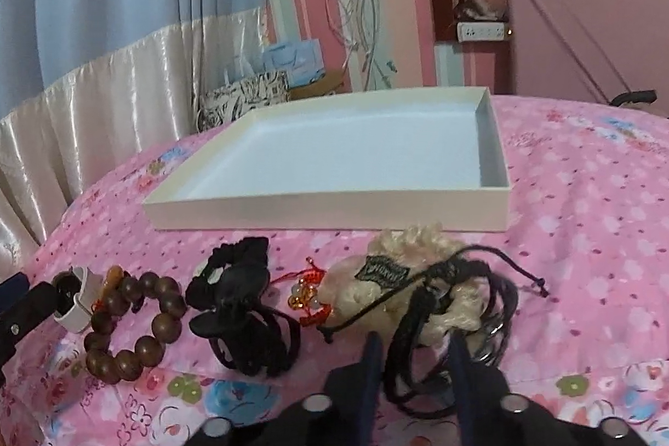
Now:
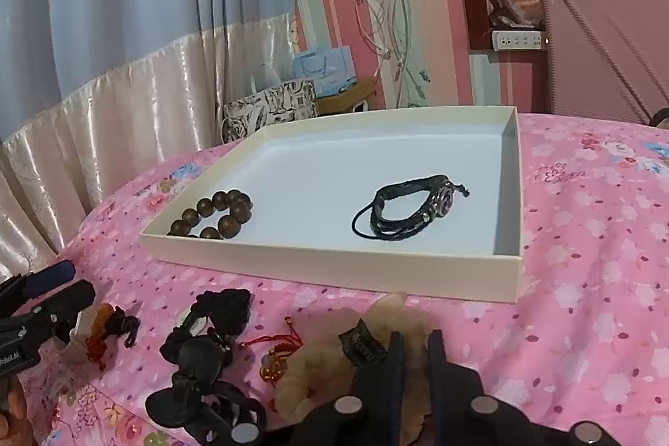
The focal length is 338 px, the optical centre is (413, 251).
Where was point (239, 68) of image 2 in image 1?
[213, 61]
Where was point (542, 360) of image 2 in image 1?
[535, 267]
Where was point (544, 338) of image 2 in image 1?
[534, 253]
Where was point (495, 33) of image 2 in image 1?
[460, 25]
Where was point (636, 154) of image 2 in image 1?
[595, 125]
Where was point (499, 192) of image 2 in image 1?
[479, 154]
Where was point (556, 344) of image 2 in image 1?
[544, 257]
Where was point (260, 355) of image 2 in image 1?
[286, 289]
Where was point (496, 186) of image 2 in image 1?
[476, 150]
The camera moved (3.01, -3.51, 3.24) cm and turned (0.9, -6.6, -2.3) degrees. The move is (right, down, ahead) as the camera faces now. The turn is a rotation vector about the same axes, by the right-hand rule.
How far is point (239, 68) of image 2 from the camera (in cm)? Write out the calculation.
Match in image 1: (213, 61)
Lens distortion: too large to triangulate
Estimated depth ≈ 72.8 cm
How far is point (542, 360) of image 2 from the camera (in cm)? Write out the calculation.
Match in image 1: (535, 267)
Lens distortion: too large to triangulate
Estimated depth ≈ 14.4 cm
